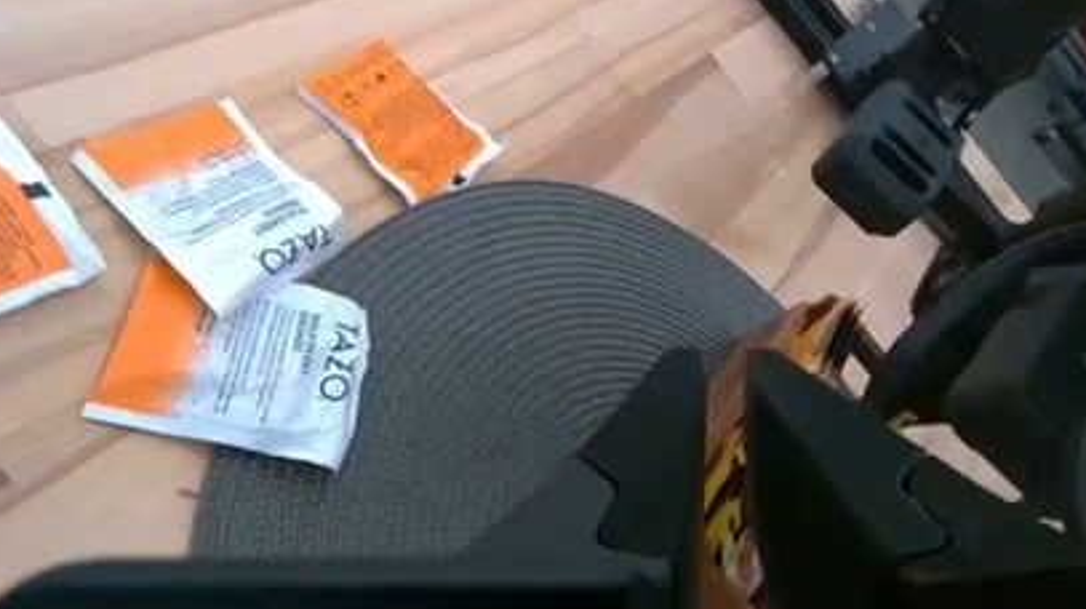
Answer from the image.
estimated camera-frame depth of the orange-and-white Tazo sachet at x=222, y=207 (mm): 311
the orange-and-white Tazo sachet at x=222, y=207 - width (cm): 7.8
